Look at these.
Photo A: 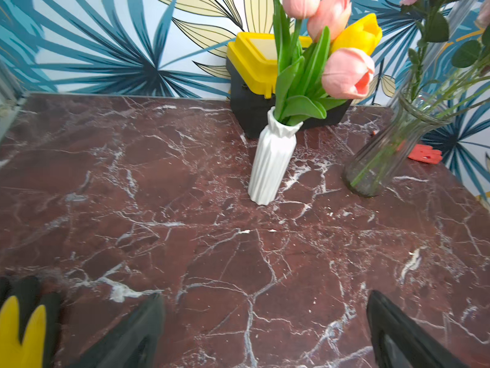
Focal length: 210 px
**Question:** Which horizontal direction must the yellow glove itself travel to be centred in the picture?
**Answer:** right

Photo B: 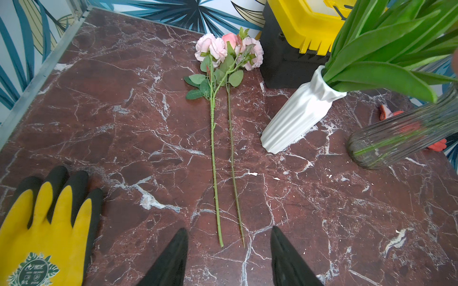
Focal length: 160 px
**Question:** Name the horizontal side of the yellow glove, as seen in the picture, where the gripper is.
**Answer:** right

